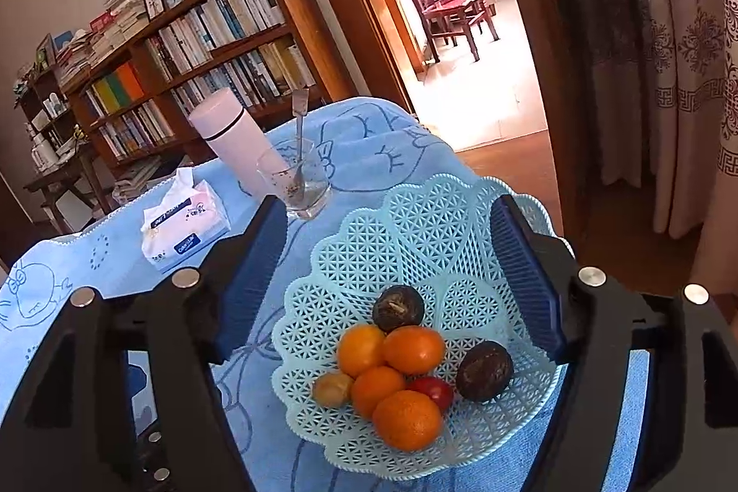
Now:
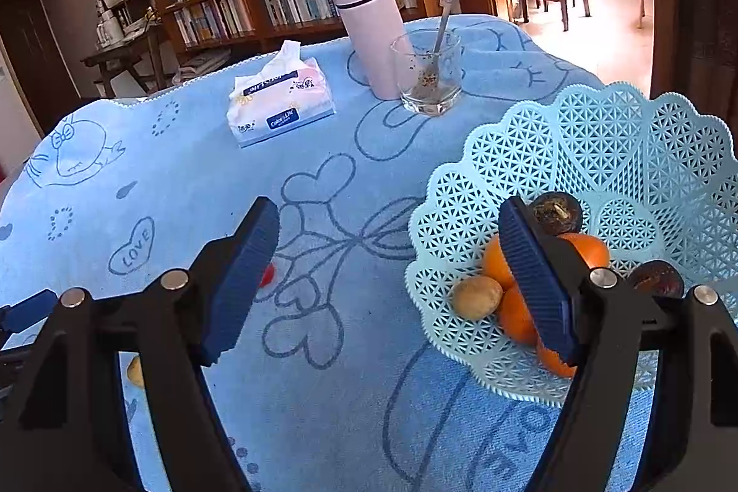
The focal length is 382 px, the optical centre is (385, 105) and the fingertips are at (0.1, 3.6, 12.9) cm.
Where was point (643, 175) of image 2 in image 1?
[481, 254]
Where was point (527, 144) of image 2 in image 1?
[369, 245]
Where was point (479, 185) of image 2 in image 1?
[333, 290]
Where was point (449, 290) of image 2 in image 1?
[315, 384]
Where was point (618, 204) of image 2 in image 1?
[462, 285]
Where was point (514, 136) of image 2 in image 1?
[355, 241]
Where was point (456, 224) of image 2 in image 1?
[317, 327]
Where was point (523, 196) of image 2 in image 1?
[375, 292]
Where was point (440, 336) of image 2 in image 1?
[302, 424]
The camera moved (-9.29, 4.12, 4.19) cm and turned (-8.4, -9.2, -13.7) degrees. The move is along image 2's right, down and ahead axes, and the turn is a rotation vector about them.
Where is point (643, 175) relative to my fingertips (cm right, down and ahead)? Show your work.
In image 1: (481, 254)
Lens distortion: too large to triangulate
Depth ≈ 22.0 cm
Right of the camera ≈ 18.1 cm
Down from the camera ≈ 4.9 cm
Offset = (right, down, depth) − fingertips = (18.1, 4.9, 22.0) − (0.1, 3.6, 12.9) = (18.0, 1.3, 9.1) cm
Between the fingers? no
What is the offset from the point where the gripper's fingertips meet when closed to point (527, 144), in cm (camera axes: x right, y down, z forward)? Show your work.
In image 1: (369, 245)
Lens distortion: too large to triangulate
Depth ≈ 27.3 cm
Right of the camera ≈ 10.7 cm
Down from the camera ≈ 2.9 cm
Offset = (right, down, depth) − fingertips = (10.7, 2.9, 27.3) − (0.1, 3.6, 12.9) = (10.6, -0.7, 14.4) cm
Between the fingers? no
